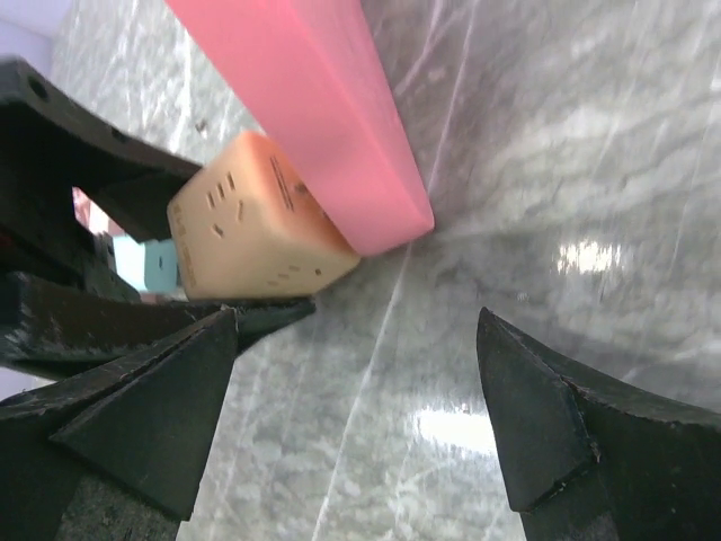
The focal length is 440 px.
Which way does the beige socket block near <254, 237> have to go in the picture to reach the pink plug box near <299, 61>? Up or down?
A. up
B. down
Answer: A.
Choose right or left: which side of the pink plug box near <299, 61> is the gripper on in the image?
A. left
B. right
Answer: B.
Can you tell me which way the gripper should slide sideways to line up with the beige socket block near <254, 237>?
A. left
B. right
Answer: A.
